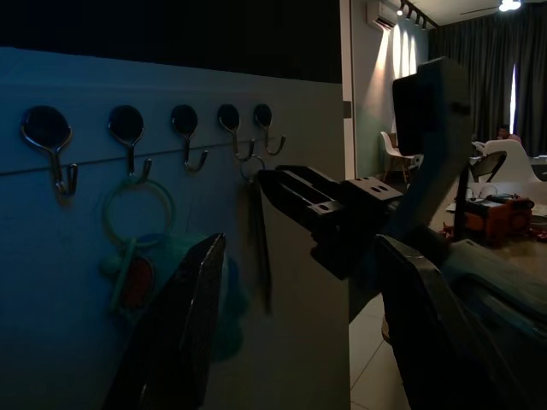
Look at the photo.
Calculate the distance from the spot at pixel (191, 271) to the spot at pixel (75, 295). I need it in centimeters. 11.7
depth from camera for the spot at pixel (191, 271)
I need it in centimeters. 8.4
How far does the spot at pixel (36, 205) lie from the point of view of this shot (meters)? 0.152
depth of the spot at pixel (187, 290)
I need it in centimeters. 7.8
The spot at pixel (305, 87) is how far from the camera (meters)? 0.354
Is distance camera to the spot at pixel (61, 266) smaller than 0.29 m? Yes
